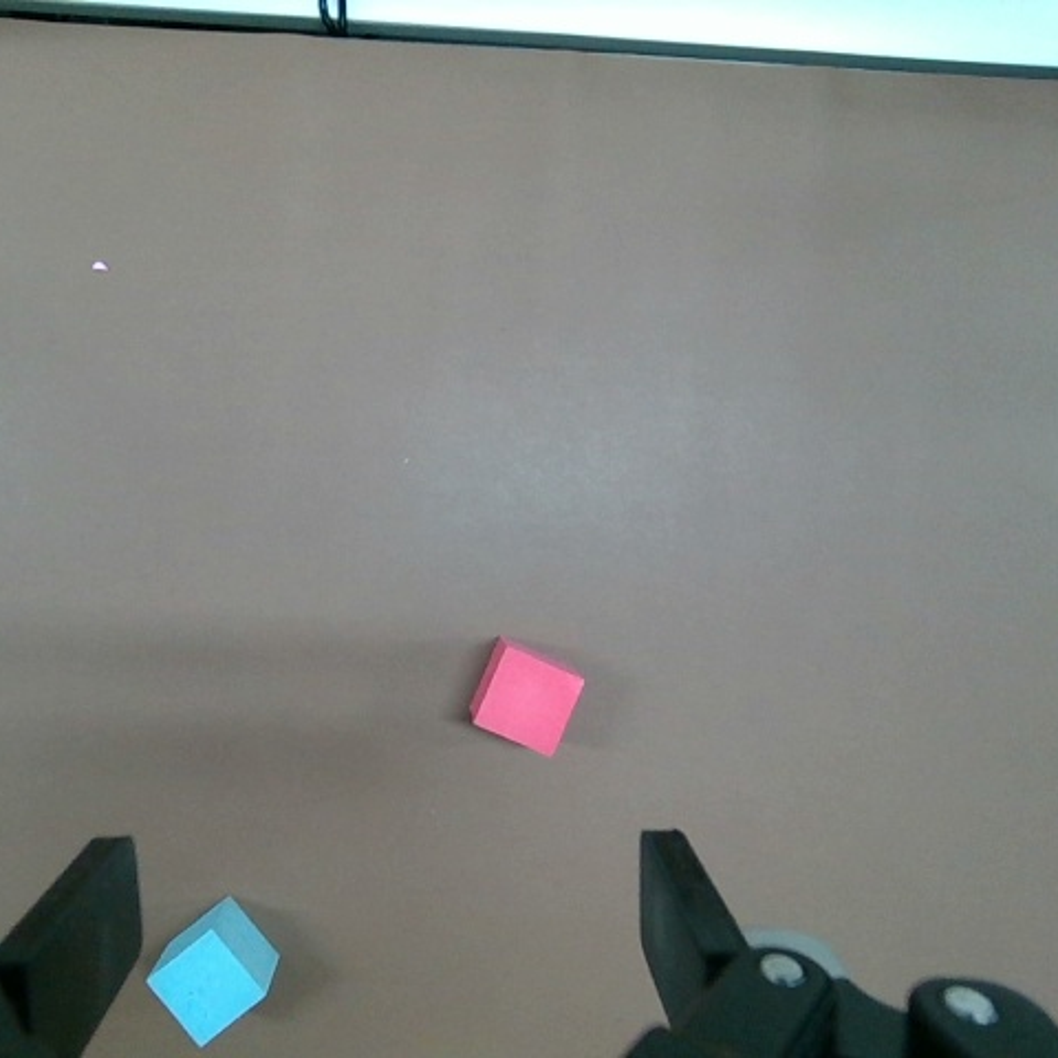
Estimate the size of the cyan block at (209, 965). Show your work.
True span ≈ 6.9 cm
Opposite edges: (183, 932), (247, 1011)
Span in the image = sqrt((247 - 183)^2 + (1011 - 932)^2) = 102 px
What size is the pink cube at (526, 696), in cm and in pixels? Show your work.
True span ≈ 6.5 cm
Opposite edges: (483, 678), (570, 716)
Span in the image = sqrt((570 - 483)^2 + (716 - 678)^2) = 95 px
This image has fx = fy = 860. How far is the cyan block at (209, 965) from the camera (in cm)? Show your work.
Distance from the camera = focal length * true span / span in the image = 860 * 6.9 / 102 = 58.2 cm
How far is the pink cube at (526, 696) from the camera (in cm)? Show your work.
Distance from the camera = focal length * true span / span in the image = 860 * 6.5 / 95 = 58.8 cm
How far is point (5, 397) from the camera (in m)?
0.641
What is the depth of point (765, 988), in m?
0.101
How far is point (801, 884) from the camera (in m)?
0.647
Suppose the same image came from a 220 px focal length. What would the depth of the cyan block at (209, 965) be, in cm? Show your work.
Distance from the camera = focal length * true span / span in the image = 220 * 6.9 / 102 = 14.9 cm
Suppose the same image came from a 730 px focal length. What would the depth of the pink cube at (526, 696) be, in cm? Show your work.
Distance from the camera = focal length * true span / span in the image = 730 * 6.5 / 95 = 49.9 cm
